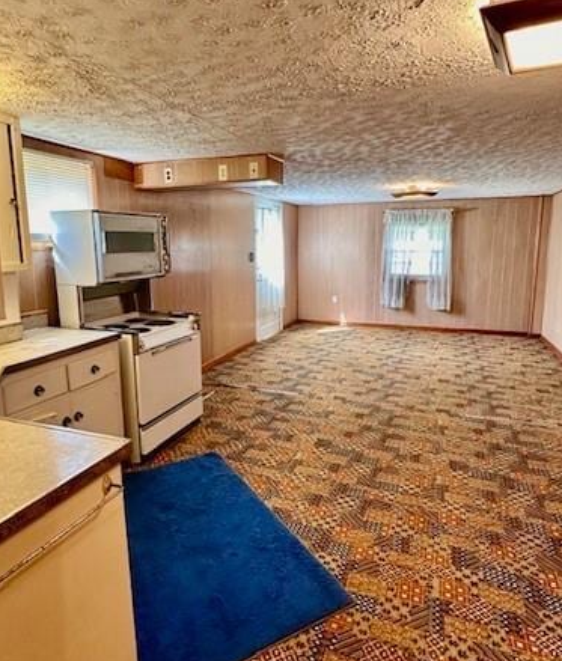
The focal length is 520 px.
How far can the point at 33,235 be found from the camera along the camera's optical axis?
356 cm

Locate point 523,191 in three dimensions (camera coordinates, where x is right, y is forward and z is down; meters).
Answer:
(3.24, 7.20, -1.82)

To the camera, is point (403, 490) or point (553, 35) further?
point (403, 490)

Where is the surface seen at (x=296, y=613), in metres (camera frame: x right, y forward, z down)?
(0.06, 1.98, 1.13)

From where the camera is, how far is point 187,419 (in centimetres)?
397

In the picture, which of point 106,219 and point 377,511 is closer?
point 377,511

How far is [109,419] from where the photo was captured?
10.4 feet

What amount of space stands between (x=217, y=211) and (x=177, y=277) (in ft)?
4.09

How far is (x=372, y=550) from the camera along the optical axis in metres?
2.42

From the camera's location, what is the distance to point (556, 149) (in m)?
4.22

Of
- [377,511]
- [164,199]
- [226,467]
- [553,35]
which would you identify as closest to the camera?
[553,35]

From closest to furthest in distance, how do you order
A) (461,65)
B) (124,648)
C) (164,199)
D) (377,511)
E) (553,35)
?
(124,648) → (553,35) → (461,65) → (377,511) → (164,199)

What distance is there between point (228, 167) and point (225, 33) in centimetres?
237

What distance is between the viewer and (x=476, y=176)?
226 inches

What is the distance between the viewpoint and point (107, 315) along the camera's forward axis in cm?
411

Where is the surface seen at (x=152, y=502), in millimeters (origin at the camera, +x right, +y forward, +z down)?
(-740, 2911, 996)

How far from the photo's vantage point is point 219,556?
2.39 meters

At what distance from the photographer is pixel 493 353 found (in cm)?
680

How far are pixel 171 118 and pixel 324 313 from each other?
636 cm

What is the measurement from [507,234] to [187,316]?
572 centimetres

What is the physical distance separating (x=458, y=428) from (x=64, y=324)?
9.98ft

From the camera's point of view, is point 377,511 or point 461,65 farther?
point 377,511

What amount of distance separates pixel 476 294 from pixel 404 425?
187 inches
